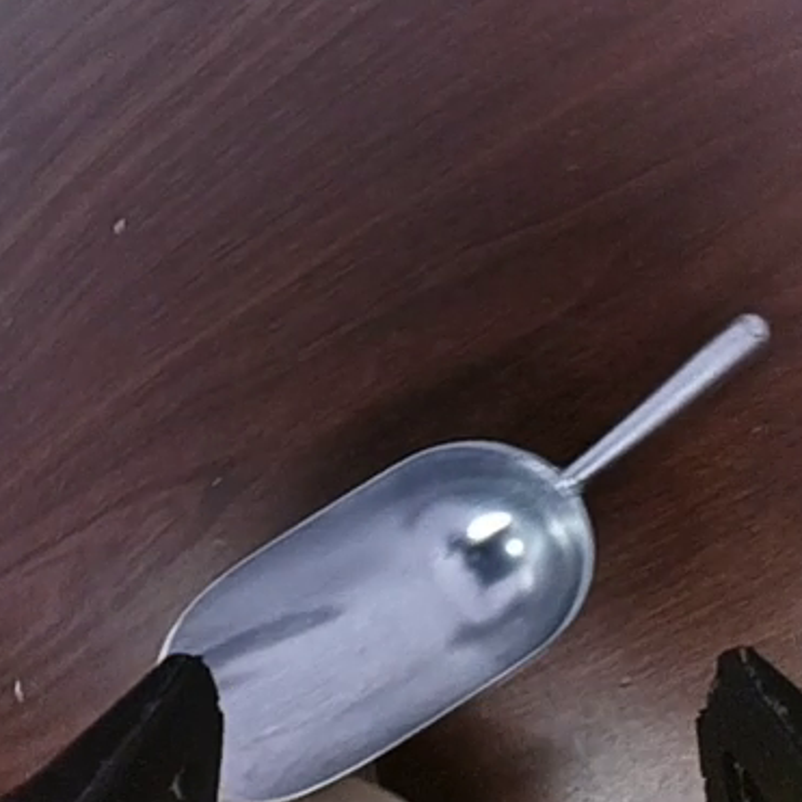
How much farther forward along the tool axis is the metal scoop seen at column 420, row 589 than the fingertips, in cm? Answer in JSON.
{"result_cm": 5.3}

